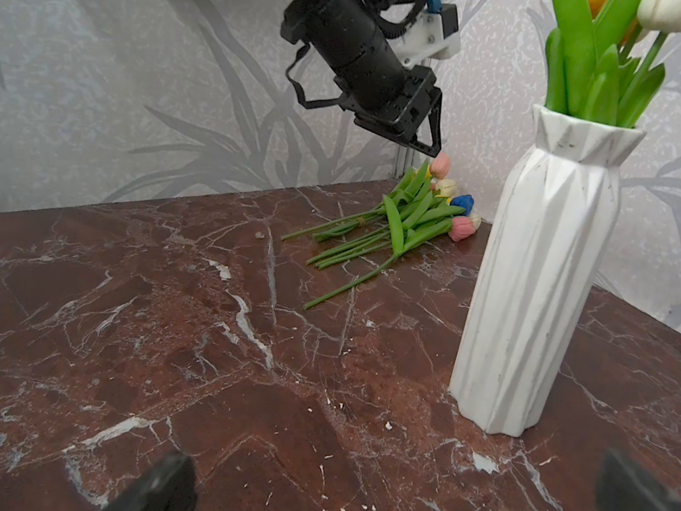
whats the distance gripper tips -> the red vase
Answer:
red vase not visible
Locate a vase with one point.
Answer:
<533, 281>
